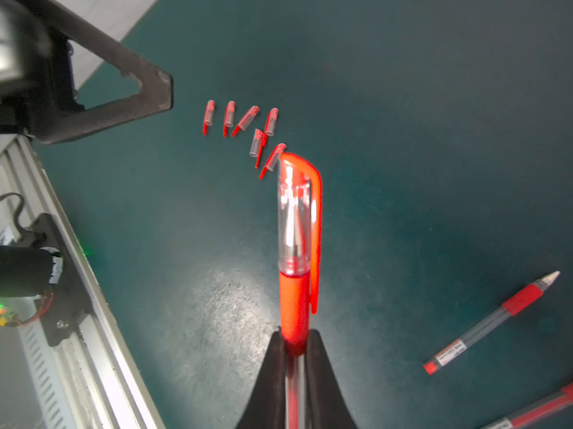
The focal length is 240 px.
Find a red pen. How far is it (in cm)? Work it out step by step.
Position in the image: (299, 176)
Edges: (300, 157), (300, 355)
Span in the image = 355 - 157 = 198 px
True span ≈ 6.3 cm
Depth = focal length × true span / span in the image = 240 × 6.3 / 198 = 7.6 cm
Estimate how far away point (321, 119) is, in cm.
31.4
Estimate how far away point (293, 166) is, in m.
0.077
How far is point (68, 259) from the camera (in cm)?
35.1
